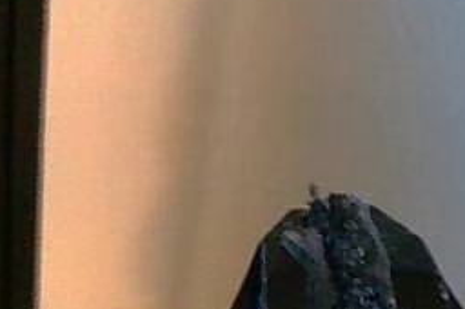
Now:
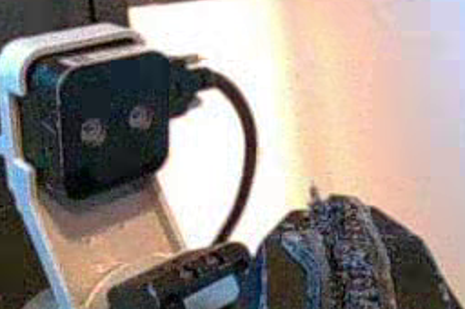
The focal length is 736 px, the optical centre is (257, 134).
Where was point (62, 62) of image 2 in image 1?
moved
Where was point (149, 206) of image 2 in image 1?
moved
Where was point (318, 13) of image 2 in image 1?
out of view
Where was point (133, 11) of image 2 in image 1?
out of view
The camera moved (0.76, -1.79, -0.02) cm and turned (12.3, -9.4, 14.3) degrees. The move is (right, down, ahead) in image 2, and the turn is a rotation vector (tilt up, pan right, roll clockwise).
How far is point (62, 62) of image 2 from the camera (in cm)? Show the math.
Same point in image 1: it moved, so can't triangulate
Depth ≈ 20.2 cm
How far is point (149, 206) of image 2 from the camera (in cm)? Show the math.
Same point in image 1: it moved, so can't triangulate
Depth ≈ 23.4 cm
